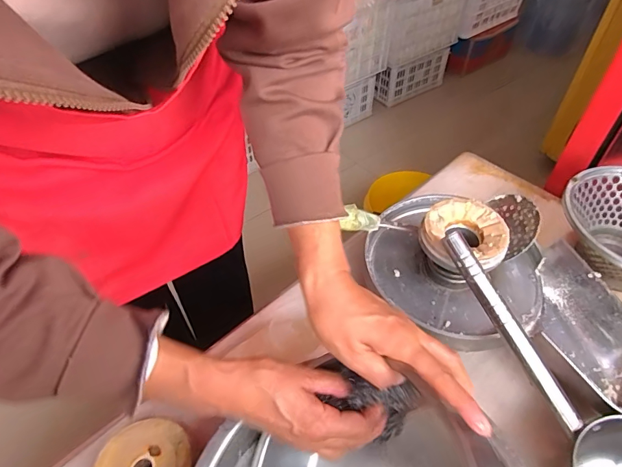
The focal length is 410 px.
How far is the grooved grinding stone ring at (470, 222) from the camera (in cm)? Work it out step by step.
Edge pixels: (418, 236), (510, 236)
Real size ≈ 11.7 cm
Size in the image = 510 − 418 = 92 px
Distance = focal length × real size / size in the image = 410 × 11.7 / 92 = 52.1 cm
